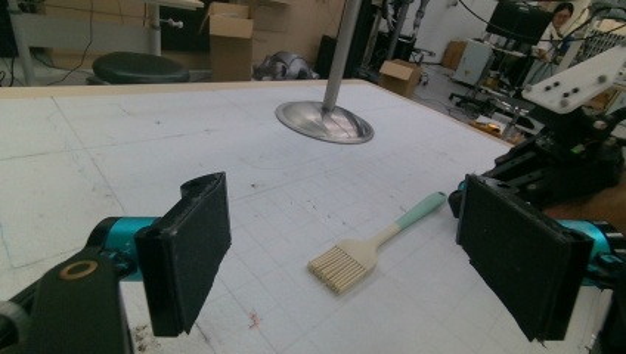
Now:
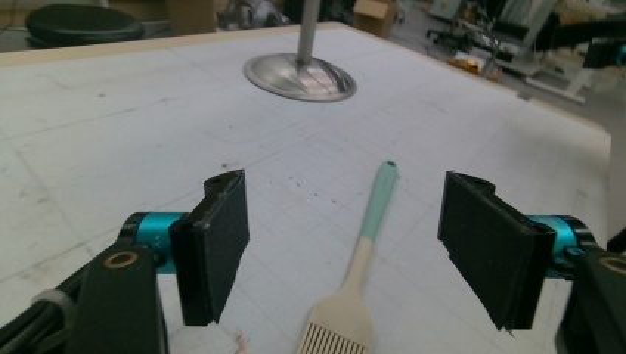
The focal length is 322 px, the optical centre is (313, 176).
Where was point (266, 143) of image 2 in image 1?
[290, 172]
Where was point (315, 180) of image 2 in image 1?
[329, 205]
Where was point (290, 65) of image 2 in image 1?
[316, 111]
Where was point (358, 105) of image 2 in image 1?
[373, 149]
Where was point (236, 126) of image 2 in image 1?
[266, 156]
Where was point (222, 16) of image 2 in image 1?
[258, 69]
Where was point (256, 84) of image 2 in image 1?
[285, 124]
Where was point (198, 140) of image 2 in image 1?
[233, 164]
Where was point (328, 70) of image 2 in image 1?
[350, 118]
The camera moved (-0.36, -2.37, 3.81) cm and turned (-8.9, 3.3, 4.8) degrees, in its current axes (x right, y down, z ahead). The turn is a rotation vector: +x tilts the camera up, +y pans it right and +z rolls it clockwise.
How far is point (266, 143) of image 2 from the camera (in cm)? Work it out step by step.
In image 1: (290, 172)
Lens distortion: small
With the camera's turn undone = (290, 172) rotated by (8.9, -3.3, -4.8) degrees = (268, 124)
Disparity in y = 124 - 143 = -19 px
Pixels from centre = 124 - 176 = -52 px
Depth = (focal length * move down - pixels from centre * move ahead) / disparity = (322 * (-2.37) - (-52) * 3.81) / (-19) = (-763.14 - (-198.12)) / (-19) = -565.02 / (-19) = 29.7 cm
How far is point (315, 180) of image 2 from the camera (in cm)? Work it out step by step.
In image 1: (329, 205)
Lens distortion: small
With the camera's turn undone = (329, 205) rotated by (8.9, -3.3, -4.8) degrees = (311, 154)
Disparity in y = 154 - 180 = -26 px
Pixels from centre = 154 - 176 = -22 px
Depth = (focal length * move down - pixels from centre * move ahead) / disparity = (322 * (-2.37) - (-22) * 3.81) / (-26) = (-763.14 - (-83.82)) / (-26) = -679.32 / (-26) = 26.1 cm
